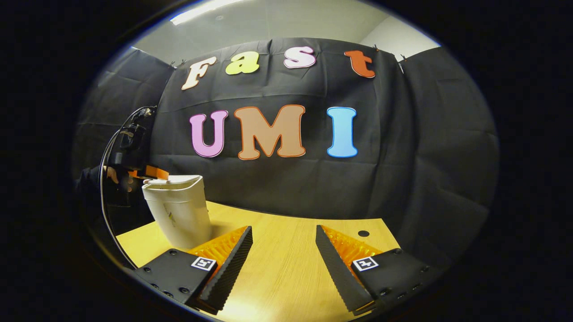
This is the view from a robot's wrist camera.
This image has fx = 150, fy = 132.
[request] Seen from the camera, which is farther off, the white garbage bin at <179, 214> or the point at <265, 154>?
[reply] The farther one is the point at <265, 154>.
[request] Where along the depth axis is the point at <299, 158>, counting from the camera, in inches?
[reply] About 29 in from the camera.
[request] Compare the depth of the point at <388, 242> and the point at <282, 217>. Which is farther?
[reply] The point at <282, 217>.
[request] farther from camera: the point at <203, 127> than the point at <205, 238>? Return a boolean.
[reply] true
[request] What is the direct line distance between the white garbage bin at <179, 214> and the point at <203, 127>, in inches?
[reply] roughly 26 in
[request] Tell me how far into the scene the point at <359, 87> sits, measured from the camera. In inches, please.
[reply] Looks like 24 in.
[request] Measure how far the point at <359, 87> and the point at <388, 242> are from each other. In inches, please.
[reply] Roughly 35 in in a straight line.
